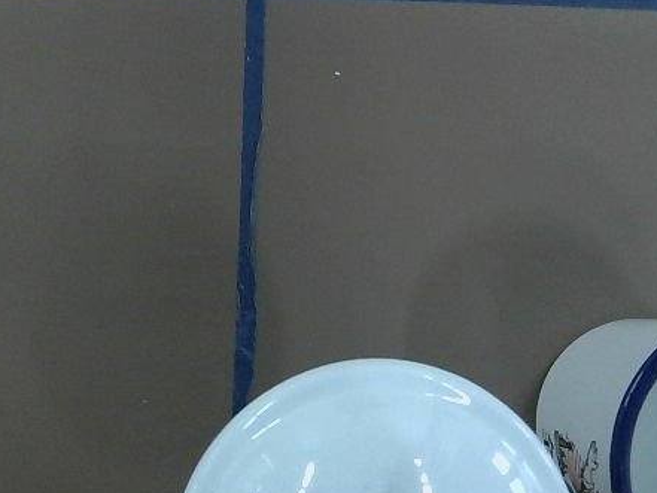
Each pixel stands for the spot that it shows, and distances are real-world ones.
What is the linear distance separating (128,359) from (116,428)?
0.105ft

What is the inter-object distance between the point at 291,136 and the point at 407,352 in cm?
11.8

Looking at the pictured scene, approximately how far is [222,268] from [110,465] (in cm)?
10.4

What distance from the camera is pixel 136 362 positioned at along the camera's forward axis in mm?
326

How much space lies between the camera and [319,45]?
0.34 m

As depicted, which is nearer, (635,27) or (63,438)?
(63,438)

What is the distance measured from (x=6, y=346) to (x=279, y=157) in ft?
0.51

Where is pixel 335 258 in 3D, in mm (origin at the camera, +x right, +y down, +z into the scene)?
(4, 6, 333)

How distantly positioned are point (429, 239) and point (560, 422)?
10.2cm

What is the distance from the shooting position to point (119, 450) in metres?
0.32

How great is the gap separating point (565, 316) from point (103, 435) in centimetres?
22.6

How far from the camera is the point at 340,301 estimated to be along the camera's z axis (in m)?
0.33

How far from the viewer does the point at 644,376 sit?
0.757 feet

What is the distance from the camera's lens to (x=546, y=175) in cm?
33.9

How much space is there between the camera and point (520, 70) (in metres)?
0.34

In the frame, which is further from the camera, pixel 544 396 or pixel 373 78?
pixel 373 78

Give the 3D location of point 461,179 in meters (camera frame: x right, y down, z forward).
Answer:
(0.065, -0.033, 0.338)

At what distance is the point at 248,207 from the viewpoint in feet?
1.09

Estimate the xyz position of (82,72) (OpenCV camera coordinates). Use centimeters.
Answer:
(-11.9, -8.4, 33.7)

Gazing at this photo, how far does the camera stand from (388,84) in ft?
1.12
